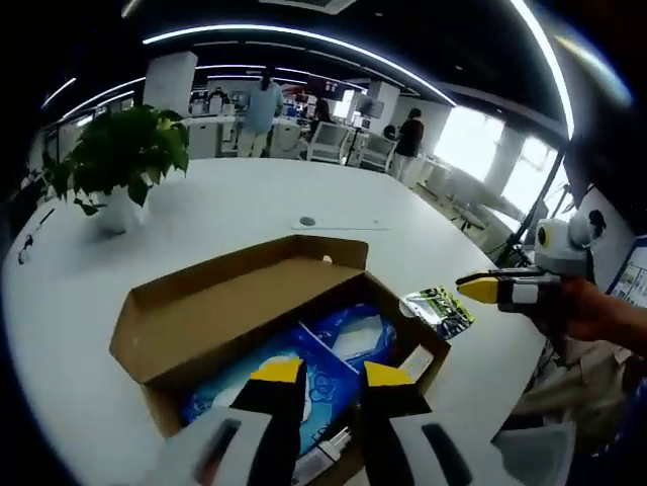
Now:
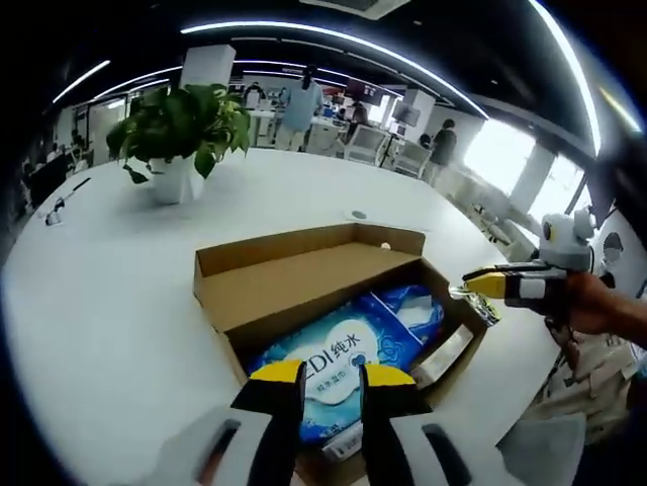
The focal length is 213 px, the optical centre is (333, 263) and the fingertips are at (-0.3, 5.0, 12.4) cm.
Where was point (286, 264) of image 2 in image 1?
[220, 292]
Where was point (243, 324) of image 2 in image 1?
[163, 372]
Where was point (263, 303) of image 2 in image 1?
[187, 344]
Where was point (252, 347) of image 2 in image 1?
[182, 390]
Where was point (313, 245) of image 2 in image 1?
[251, 266]
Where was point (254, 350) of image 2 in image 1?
[185, 392]
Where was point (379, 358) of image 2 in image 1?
[312, 398]
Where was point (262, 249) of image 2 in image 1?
[195, 279]
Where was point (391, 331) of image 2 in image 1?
[325, 366]
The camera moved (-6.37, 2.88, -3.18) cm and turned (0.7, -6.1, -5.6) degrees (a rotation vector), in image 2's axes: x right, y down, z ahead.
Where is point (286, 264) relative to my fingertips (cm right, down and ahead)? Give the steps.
Match in image 1: (220, 292)
Lens distortion: too large to triangulate
Depth ≈ 30.0 cm
Right of the camera = (x − centre x) × depth / focal length = (286 − 333) × 30.0 / 213 = -6.6 cm
Down from the camera = (y − centre y) × depth / focal length = (264 − 263) × 30.0 / 213 = 0.1 cm
From the fingertips = (right, down, depth) − fingertips = (-6.6, 0.1, 30.0) − (-0.3, 5.0, 12.4) = (-6.3, -4.9, 17.6) cm
Between the fingers? no
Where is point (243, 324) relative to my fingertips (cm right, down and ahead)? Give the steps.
Match in image 1: (163, 372)
Lens distortion: too large to triangulate
Depth ≈ 15.9 cm
Right of the camera ≈ -7.4 cm
Down from the camera ≈ 5.0 cm
From the fingertips = (right, down, depth) − fingertips = (-7.4, 5.0, 15.9) − (-0.3, 5.0, 12.4) = (-7.1, 0.0, 3.5) cm
Between the fingers? no
